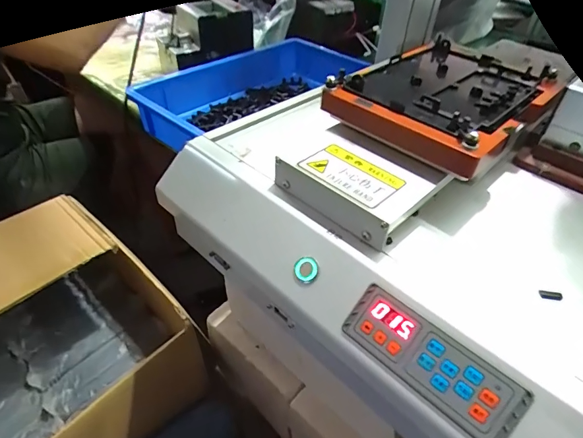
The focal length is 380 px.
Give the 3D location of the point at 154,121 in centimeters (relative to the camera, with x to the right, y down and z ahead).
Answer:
(-23.7, -16.8, 66.5)

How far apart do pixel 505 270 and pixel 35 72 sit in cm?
108.7

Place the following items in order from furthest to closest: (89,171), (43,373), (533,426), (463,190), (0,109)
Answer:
(89,171) → (0,109) → (43,373) → (463,190) → (533,426)

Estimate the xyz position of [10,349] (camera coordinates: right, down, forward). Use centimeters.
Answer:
(-49.0, 22.9, 67.0)

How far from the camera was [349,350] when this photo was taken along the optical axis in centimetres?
28.2

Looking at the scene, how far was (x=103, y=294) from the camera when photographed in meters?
0.754

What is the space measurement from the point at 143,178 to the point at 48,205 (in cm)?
36.2

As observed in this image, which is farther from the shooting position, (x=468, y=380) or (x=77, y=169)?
(x=77, y=169)

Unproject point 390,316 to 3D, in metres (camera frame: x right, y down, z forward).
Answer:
(0.070, 0.069, 0.272)

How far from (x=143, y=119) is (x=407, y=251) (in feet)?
1.816

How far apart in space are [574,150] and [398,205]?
0.219m

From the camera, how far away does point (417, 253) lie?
0.993ft

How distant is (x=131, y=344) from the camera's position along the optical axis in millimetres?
675

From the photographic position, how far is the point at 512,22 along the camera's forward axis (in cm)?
132.4

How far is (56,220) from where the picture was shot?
66.1 centimetres

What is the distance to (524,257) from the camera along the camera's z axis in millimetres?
304

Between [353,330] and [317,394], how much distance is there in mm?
339

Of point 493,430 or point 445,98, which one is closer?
point 493,430

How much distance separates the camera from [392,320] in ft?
0.888

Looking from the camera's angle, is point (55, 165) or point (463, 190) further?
point (55, 165)

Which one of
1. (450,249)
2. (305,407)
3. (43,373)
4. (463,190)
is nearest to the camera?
(450,249)

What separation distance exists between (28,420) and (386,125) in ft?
2.208

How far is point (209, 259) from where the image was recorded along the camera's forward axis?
42.0 cm
